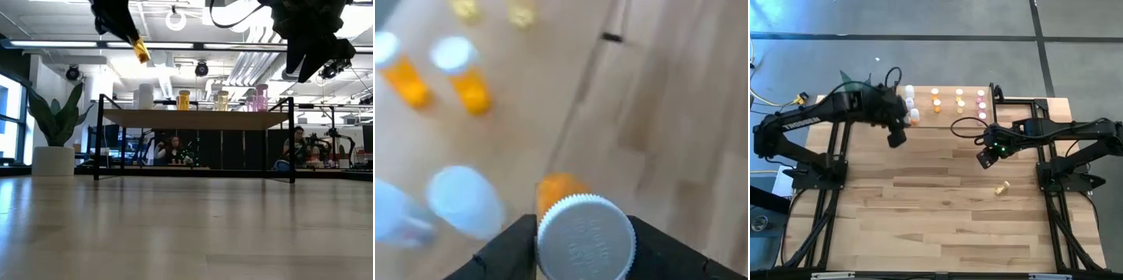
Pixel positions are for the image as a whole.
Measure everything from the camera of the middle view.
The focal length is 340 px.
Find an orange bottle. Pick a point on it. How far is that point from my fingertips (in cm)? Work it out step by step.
Where the fingertips would meet: pixel (585, 232), depth: about 11.0 cm
Orange bottle: pixel (577, 238), depth: about 8.9 cm
Ahead = object depth - fingertip depth = 8.9 - 11.0 = -2.1 cm
Right of the fingertips: about -0.4 cm
Down from the fingertips: about -0.2 cm
Distance = sqrt(ahead^2 + right^2 + down^2) = sqrt((-2.1)^2 + (-0.4)^2 + (-0.2)^2) = 2.1 cm
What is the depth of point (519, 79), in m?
0.281
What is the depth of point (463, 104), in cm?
27.7
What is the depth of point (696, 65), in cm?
44.4
